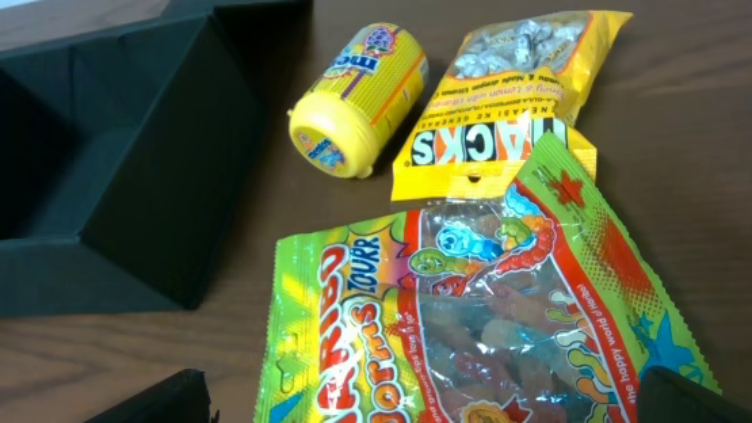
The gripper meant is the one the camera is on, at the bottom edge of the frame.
The yellow packet at (x=511, y=94) lies to the gripper's right.
The left-right offset of the Haribo bag at (x=476, y=319) with respect to the end effector is 0.025 m to the right.
The gripper's remaining advance to be level with the Haribo bag at (x=476, y=319) is 0.086 m.
In the pointing direction, the distance still to close between the jaws and the yellow packet at (x=511, y=94) is 0.173 m.
